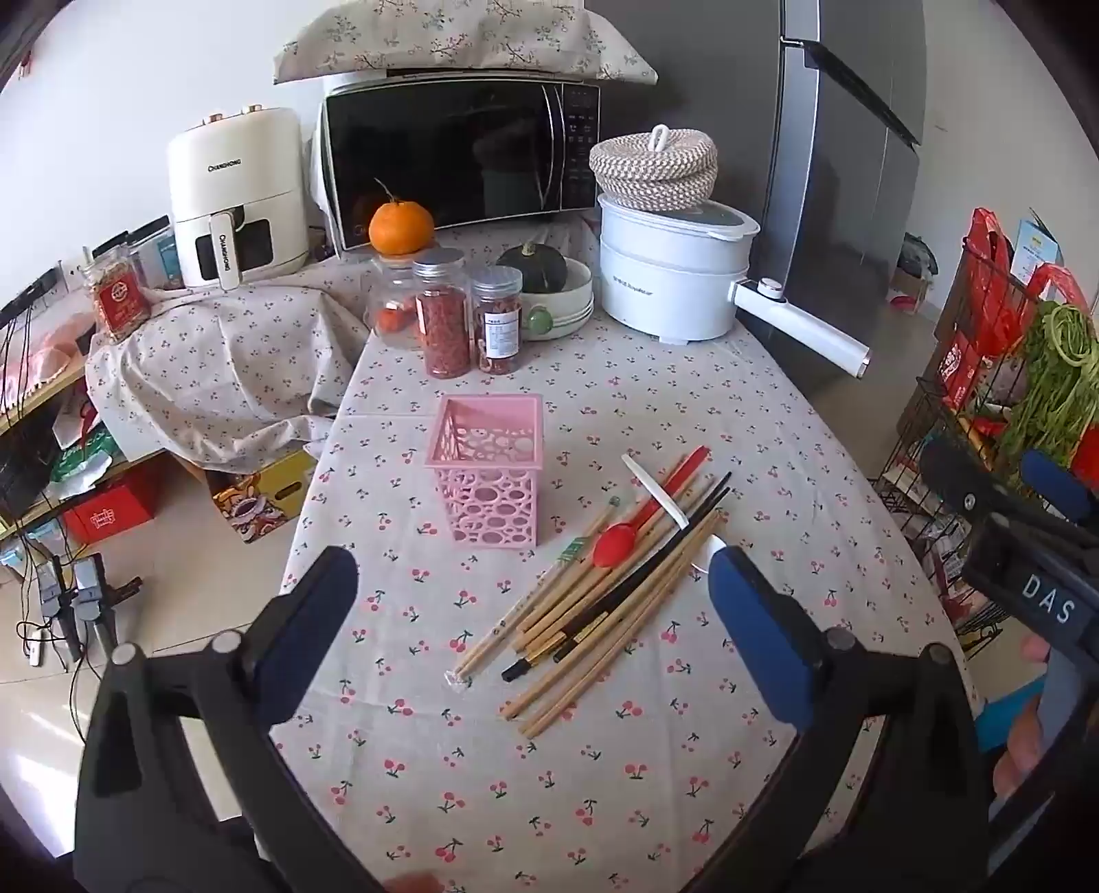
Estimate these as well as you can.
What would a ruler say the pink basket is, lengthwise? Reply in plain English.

In real life, the pink basket is about 11.8 cm long.

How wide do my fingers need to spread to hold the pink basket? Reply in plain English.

In reality, the pink basket is 6.9 cm wide.

